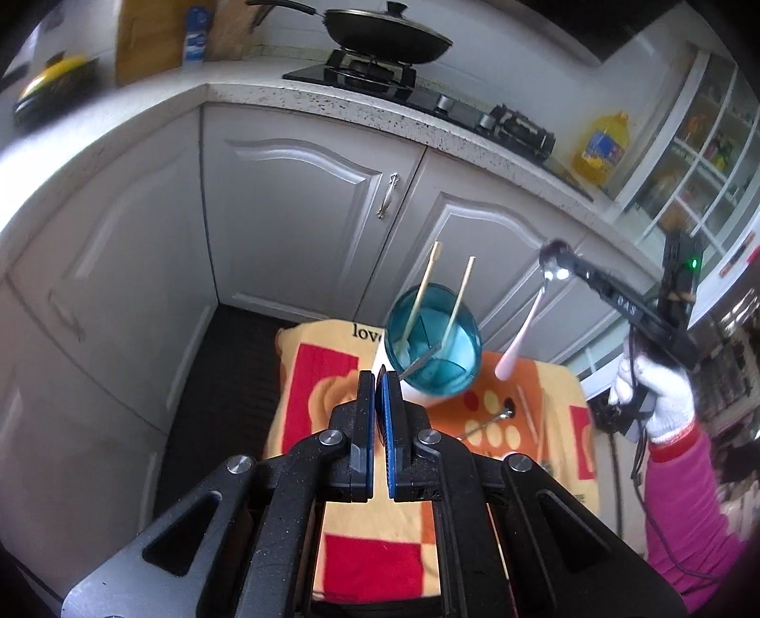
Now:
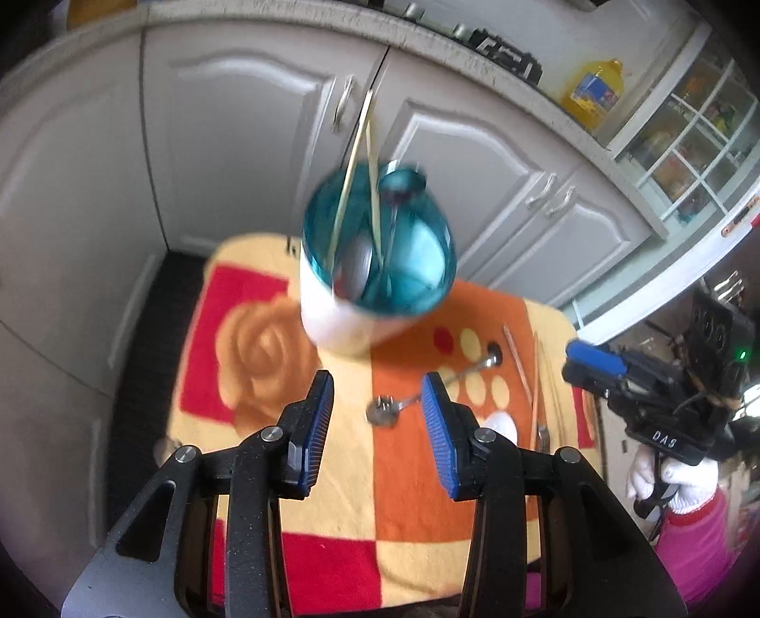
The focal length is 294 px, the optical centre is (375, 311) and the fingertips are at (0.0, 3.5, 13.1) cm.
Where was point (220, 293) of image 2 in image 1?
[306, 366]
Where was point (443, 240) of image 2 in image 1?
[474, 337]
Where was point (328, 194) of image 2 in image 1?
[405, 302]
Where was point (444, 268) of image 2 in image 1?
[475, 357]
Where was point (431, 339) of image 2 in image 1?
[462, 400]
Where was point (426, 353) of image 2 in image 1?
[459, 411]
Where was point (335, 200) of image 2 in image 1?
[409, 307]
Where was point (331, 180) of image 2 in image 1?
[408, 293]
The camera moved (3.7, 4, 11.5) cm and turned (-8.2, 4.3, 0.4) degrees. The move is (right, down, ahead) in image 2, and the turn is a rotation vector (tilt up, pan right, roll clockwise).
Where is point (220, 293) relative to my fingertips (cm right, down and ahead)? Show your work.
Match in image 1: (306, 366)
Lens distortion: too large to triangulate
Estimated depth: about 26.9 cm
Right of the camera: about -15.9 cm
Down from the camera: about -1.8 cm
Offset = (right, down, depth) - fingertips = (-15.9, -1.8, 26.9) - (0.0, 3.5, 13.1) = (-15.9, -5.3, 13.8) cm
Is that point where the fingertips would close? no
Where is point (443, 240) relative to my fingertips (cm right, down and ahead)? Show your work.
Match in image 1: (474, 337)
Lens distortion: too large to triangulate
Estimated depth: about 23.3 cm
Right of the camera: about 5.6 cm
Down from the camera: about -5.8 cm
Offset = (right, down, depth) - fingertips = (5.6, -5.8, 23.3) - (0.0, 3.5, 13.1) = (5.6, -9.3, 10.2) cm
Is that point where the fingertips would close? no
